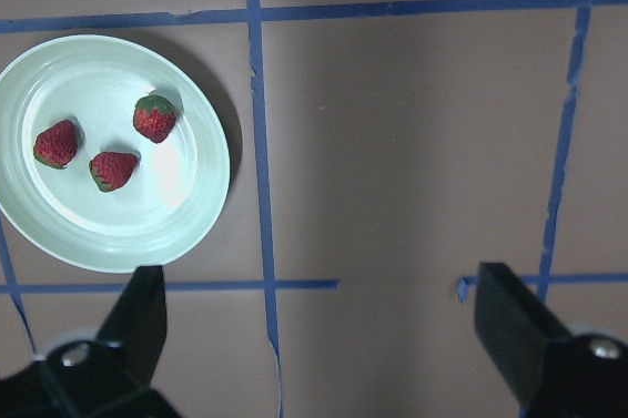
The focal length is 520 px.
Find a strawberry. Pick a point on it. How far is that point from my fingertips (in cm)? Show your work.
Where the fingertips would meet: pixel (319, 275), depth ≈ 15.9 cm
Strawberry: pixel (57, 146), depth ≈ 39.9 cm
Forward = object depth - fingertip depth = 39.9 - 15.9 = 24.0 cm
Right of the fingertips ≈ -18.4 cm
Down from the fingertips ≈ -4.1 cm
Total distance = sqrt(forward^2 + right^2 + down^2) = sqrt(24.0^2 + (-18.4)^2 + (-4.1)^2) = 30.5 cm
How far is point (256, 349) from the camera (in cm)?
48.8
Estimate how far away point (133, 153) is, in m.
0.423
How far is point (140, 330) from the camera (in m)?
0.119
